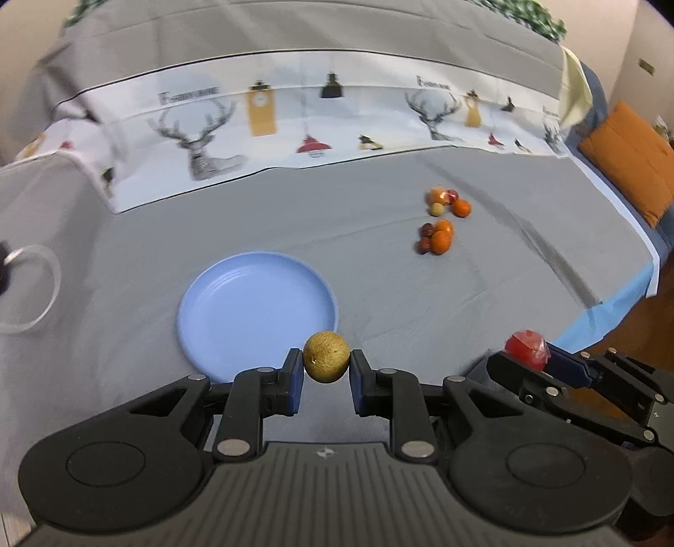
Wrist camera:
Q1. What depth does the camera see point <410, 245> at?
A1. 50.8 centimetres

Q2. Is it the case that point <246, 411> lies farther from the camera than point <260, 274>? Return a boolean.
A2. false

Q3. I'd like to know the distance between point <260, 274> and point <397, 446>.
A3. 38.4 centimetres

Q4. What's the distance from my viewpoint to point <397, 446>?
A4. 6.1 centimetres

Q5. Please tell me the depth of point <333, 81> as seen from the camera.
A5. 61.3 centimetres

Q6. Depth estimate for point <132, 53>, please.
A6. 41.2 centimetres

Q7. So how far away from us is point <524, 303> in this picture?
A7. 45.0 centimetres

